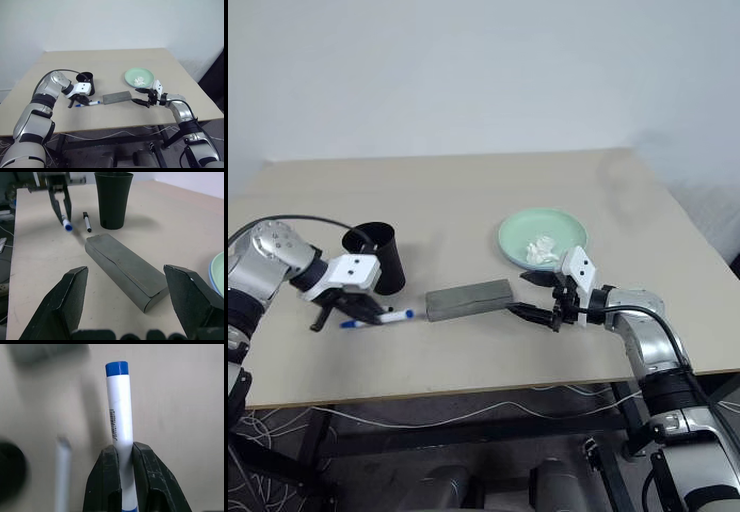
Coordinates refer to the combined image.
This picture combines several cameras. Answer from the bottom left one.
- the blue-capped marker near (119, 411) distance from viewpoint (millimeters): 91
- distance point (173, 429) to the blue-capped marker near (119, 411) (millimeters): 69
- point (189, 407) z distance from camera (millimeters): 137
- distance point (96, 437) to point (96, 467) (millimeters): 64
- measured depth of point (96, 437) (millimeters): 137
